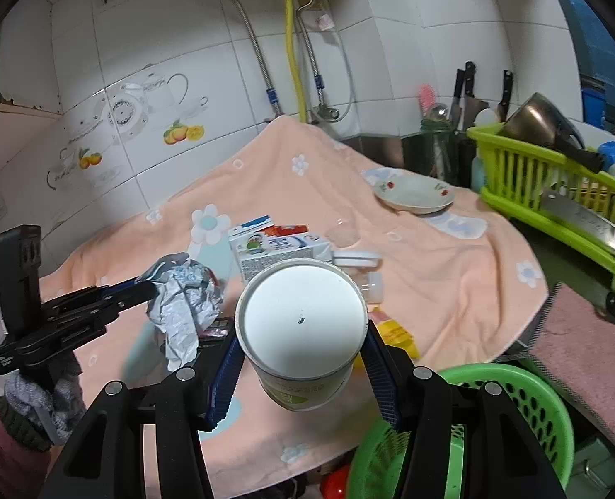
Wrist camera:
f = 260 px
Seen from the camera, the point at 324,95 lies at a depth of 24 inches.
The scene depth at the point at 352,316 is 4 inches.
By my estimate, the point at 412,160 is 25 inches from the camera.
